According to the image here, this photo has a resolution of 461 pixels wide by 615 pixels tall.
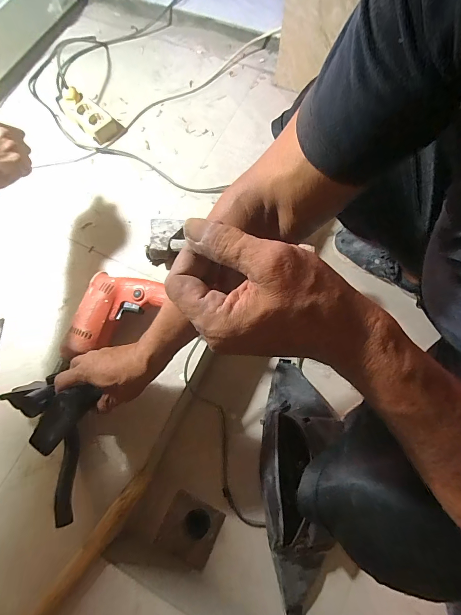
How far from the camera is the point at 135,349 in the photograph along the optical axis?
1.355ft

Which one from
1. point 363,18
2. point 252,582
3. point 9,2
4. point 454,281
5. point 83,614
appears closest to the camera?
point 363,18

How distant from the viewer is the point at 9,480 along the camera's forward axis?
1.656ft

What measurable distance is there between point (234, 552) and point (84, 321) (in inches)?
19.74

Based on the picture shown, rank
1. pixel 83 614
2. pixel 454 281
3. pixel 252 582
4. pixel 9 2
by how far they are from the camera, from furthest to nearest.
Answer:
1. pixel 9 2
2. pixel 252 582
3. pixel 83 614
4. pixel 454 281

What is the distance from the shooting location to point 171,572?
1.683ft

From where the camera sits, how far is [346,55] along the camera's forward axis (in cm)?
20.7

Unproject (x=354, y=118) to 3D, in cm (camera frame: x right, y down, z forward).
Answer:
(8.3, -12.8, 21.2)

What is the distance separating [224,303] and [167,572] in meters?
0.541

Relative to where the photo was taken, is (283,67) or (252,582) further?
(283,67)

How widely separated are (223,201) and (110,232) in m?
0.393

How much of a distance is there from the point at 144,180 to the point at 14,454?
57.6 cm

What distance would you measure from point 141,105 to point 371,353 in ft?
2.669

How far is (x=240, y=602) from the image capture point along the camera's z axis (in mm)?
524

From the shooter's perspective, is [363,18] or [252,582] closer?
[363,18]

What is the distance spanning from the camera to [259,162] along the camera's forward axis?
30.7cm

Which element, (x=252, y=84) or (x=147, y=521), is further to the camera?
(x=252, y=84)

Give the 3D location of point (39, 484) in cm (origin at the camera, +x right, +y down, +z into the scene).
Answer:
(-31.0, 28.4, 50.3)

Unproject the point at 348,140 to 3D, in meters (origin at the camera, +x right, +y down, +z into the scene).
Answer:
(0.082, -0.117, 0.220)

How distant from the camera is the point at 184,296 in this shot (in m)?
0.196

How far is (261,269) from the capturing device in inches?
7.05

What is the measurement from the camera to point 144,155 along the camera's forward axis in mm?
696

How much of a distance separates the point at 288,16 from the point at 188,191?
38.2cm
